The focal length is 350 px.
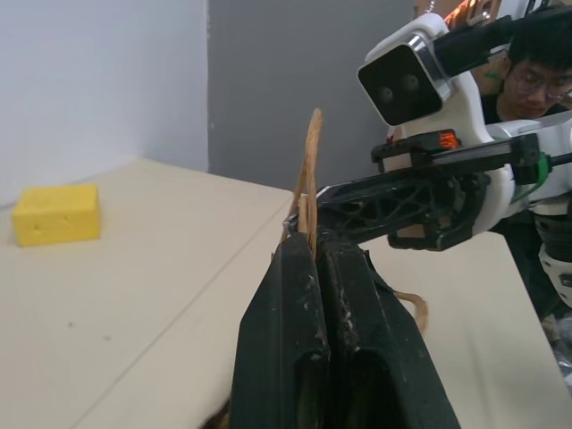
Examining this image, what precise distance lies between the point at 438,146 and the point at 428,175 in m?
0.01

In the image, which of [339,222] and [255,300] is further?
[339,222]

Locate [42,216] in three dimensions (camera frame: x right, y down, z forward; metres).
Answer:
(-0.314, 0.001, 0.451)

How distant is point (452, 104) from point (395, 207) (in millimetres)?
59

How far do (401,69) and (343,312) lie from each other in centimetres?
13.2

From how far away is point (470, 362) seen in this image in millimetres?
354

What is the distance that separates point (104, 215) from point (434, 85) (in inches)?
21.15

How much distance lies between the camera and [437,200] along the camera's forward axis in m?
0.17

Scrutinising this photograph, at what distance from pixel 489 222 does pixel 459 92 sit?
6.4cm

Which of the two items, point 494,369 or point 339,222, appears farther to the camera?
point 494,369

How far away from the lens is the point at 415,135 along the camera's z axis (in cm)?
16.9

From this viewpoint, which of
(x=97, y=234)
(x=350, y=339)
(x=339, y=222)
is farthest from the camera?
(x=97, y=234)

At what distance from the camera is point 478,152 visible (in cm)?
15.1

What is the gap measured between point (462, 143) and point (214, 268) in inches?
13.69

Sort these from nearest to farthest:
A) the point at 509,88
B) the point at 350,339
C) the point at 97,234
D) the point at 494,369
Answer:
the point at 350,339
the point at 494,369
the point at 97,234
the point at 509,88

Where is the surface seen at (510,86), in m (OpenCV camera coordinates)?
(0.563, -0.326, 0.871)

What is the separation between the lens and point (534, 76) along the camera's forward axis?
0.83m

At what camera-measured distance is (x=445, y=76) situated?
155 millimetres

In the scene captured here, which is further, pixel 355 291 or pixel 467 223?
pixel 467 223

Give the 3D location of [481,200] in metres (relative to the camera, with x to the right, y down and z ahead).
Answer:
(0.094, -0.008, 0.168)

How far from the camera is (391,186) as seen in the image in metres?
0.15

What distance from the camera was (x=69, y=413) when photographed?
0.26 meters

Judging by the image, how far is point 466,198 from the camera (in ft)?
0.55
